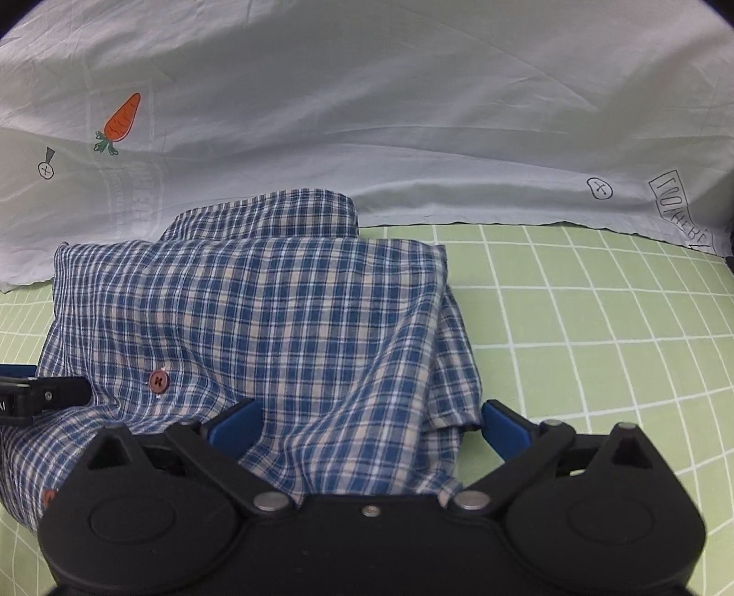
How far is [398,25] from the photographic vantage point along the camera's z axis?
0.592 ft

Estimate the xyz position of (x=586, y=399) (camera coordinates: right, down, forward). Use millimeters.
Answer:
(119, 45, 161)

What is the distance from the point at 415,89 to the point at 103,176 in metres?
0.318

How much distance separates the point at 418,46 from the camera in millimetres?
195

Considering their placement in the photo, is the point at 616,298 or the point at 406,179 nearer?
the point at 616,298

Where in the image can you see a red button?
(158, 379)

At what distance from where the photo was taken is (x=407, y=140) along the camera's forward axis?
0.259 m

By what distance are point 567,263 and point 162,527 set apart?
271mm

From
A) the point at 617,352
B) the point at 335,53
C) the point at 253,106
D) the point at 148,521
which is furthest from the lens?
the point at 253,106

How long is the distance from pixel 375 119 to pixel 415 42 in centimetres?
7.5

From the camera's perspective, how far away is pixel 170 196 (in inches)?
11.27

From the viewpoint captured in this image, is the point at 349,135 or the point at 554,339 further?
the point at 349,135

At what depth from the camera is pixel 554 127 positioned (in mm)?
225

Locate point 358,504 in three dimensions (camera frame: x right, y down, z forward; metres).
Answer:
(-0.003, 0.034, 0.055)

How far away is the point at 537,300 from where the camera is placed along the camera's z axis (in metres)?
0.207

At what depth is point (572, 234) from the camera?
0.248 m

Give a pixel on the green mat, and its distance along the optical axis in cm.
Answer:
[597, 330], 18.9 cm

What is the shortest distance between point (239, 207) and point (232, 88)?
10.5cm

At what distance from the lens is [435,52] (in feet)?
0.650
